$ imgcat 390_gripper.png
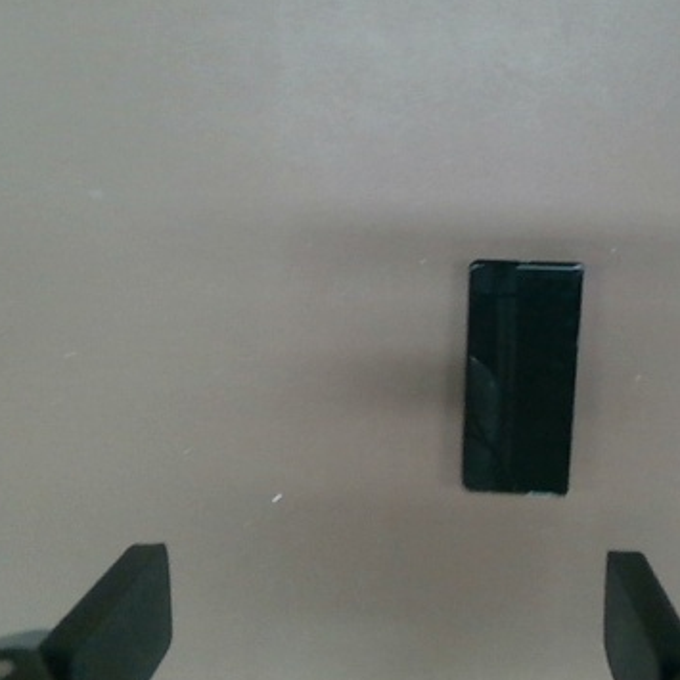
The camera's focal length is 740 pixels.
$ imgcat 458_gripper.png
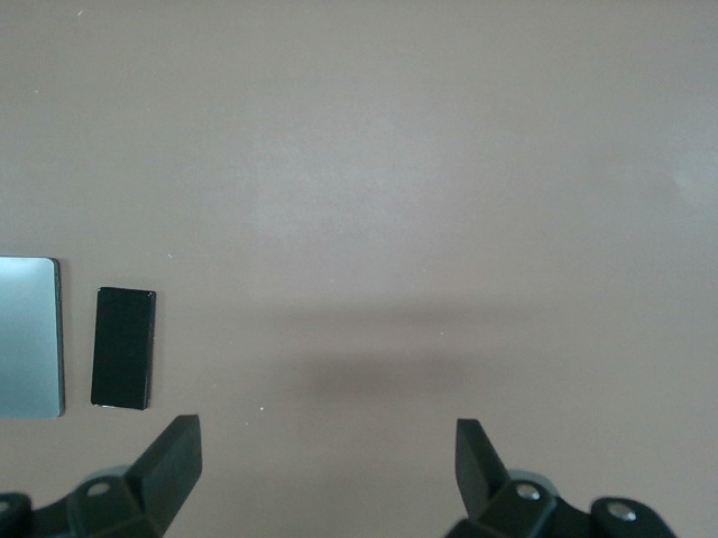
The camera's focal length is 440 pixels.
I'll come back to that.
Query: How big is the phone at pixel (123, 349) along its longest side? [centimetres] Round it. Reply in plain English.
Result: Roughly 16 centimeters at its longest.
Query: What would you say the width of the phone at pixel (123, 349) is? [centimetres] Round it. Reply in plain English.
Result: I'd put it at 8 centimeters.
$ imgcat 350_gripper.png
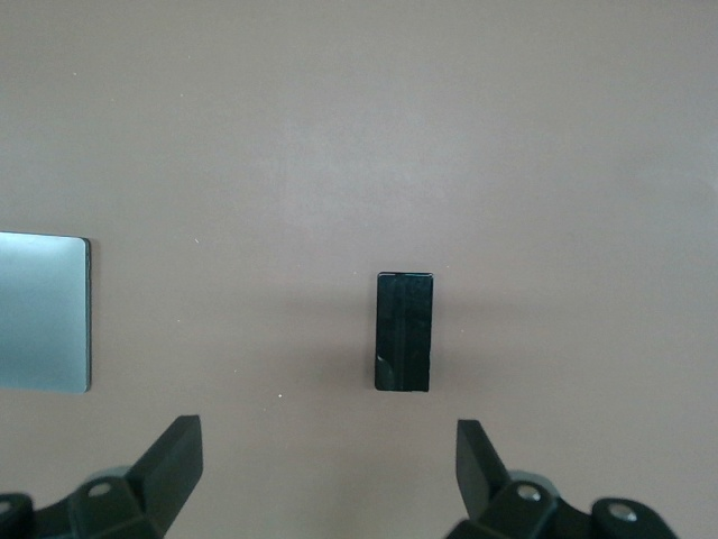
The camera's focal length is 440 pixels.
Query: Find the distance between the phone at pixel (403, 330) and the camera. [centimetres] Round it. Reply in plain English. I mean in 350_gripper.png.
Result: 56 centimeters from the camera.
